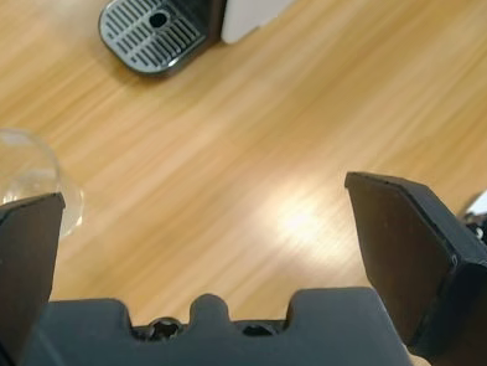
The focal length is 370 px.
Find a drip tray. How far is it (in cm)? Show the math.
Pixel: (144, 29)
Opposite edges: (115, 0), (181, 64)
Apparent size = sqrt((181 - 115)^2 + (64 - 0)^2) = 92 px
Actual size: about 8.3 cm
Depth = focal length * actual size / apparent size = 370 * 8.3 / 92 = 33.4 cm
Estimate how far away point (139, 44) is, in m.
0.327
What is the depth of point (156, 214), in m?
0.327
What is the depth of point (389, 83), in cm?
36.8
